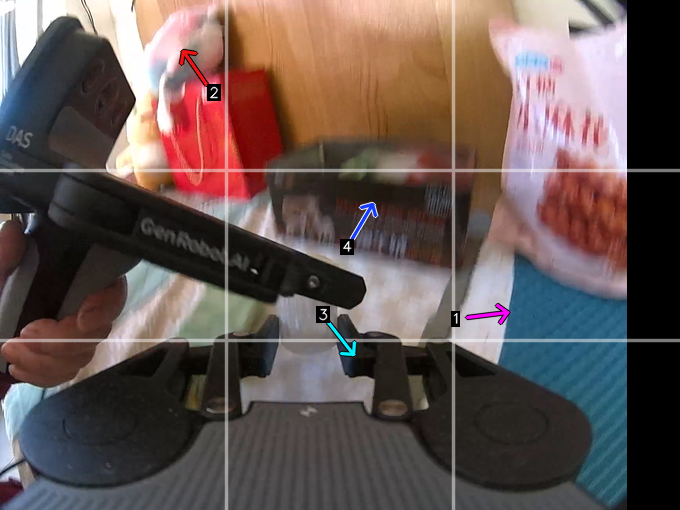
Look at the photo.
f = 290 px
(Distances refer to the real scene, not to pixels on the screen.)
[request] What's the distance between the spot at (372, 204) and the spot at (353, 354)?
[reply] 6.9 inches
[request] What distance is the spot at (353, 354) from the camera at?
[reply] 3.6 inches
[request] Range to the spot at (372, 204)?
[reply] 9.7 inches
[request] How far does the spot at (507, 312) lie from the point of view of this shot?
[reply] 7.0 inches
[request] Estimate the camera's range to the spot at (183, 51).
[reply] 12.9 inches
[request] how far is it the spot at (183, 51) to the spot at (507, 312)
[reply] 19.7 inches
